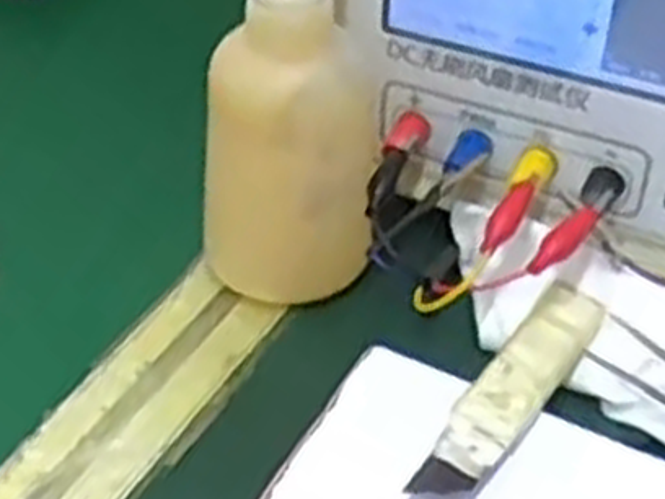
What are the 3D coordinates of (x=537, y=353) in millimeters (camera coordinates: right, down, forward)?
(67, 34, 425)

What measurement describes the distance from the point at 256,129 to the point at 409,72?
7.6 centimetres

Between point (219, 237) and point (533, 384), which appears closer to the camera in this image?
point (533, 384)

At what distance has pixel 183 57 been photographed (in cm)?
76.3

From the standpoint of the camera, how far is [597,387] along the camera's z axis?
1.419 ft

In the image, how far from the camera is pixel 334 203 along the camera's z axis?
1.457 feet

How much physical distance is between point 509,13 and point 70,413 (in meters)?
0.205

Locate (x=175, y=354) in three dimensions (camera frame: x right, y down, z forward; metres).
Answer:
(-0.056, 0.038, 0.447)

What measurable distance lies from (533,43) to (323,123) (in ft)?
0.262

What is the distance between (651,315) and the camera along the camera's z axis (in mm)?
443

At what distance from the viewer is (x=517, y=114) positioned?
46.4 centimetres

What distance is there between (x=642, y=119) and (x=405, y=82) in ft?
0.290

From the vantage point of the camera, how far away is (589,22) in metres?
0.433

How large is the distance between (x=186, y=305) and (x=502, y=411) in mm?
129

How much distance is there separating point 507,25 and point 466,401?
0.444 ft

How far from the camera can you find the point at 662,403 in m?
0.425

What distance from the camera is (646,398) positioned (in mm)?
427

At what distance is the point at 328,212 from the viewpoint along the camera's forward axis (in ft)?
1.459

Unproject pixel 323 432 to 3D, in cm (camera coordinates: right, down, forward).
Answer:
(-0.3, 5.8, 39.7)
